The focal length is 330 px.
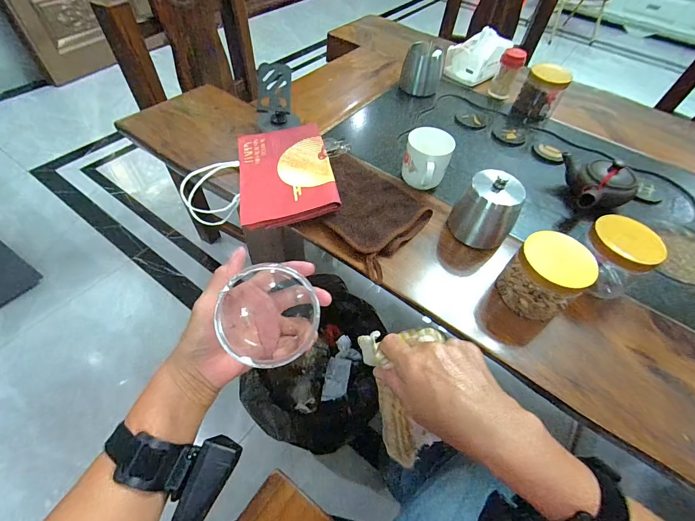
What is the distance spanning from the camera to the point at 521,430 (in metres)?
0.250

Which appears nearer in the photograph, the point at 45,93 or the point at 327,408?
the point at 327,408

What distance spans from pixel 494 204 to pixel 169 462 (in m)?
0.459

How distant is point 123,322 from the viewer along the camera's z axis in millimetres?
1111

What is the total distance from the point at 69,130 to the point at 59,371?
1263 millimetres

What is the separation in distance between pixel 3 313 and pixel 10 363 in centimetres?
19.8

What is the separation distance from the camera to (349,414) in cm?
67.0

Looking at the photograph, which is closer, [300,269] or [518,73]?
[300,269]

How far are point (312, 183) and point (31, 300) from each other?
1187mm

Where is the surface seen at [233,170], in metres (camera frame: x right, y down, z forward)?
(-0.187, -0.148, 0.550)

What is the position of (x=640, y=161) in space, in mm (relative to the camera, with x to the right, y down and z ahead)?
(555, -187, 635)

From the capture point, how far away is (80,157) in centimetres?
155.8

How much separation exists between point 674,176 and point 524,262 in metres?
0.487

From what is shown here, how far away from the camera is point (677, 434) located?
0.360m

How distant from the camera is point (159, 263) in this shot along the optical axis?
1.255 metres

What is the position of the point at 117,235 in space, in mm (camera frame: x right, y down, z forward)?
(-896, -100, 1303)

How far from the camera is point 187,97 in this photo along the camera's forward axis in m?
0.673

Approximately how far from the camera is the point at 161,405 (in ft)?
0.962

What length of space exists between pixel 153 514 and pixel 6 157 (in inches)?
74.65

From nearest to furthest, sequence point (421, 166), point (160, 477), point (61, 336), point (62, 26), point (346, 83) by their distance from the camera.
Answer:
point (160, 477) < point (421, 166) < point (346, 83) < point (61, 336) < point (62, 26)

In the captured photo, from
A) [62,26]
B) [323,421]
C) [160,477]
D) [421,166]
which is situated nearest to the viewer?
[160,477]

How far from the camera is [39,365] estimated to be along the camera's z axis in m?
1.007

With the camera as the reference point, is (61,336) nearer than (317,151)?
No
